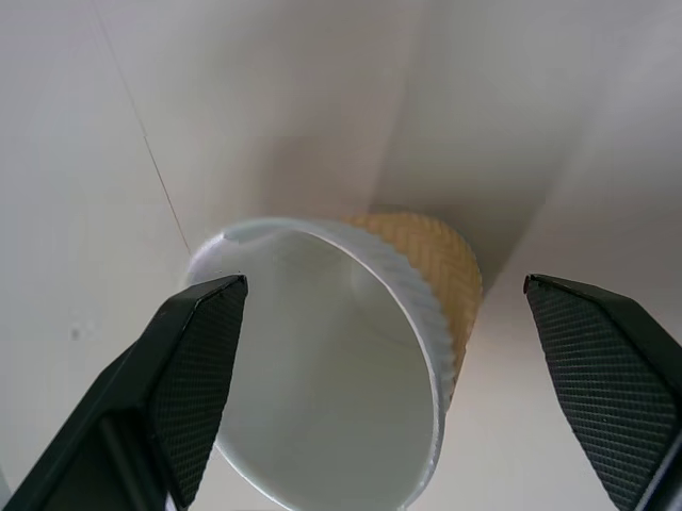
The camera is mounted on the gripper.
What's the z-distance of the point at x=609, y=109 from the camera? Reply in plain English.
The depth is 0.126 meters.

does the camera sit more than 0.09 meters from the point at x=593, y=86
Answer yes or no.
Yes

Give me the depth of the point at x=156, y=149. Reply in plain English.
Around 0.229 meters.

The point at x=593, y=432 is less than 0.1 meters from camera, true? Answer yes or no.
Yes

Tell me if the point at x=624, y=438 is nearer to the camera than 0.034 meters. Answer yes or no.
No

Find the distance between the point at x=82, y=347 and the camera. Reply in plain English.
The depth is 0.334 meters.

What's the depth of the point at x=563, y=323 in this frame? Reply in plain English.
Approximately 0.089 meters.

Can you measure the point at x=82, y=347 to the point at x=609, y=109? Reply in plain English.
Approximately 0.375 meters.

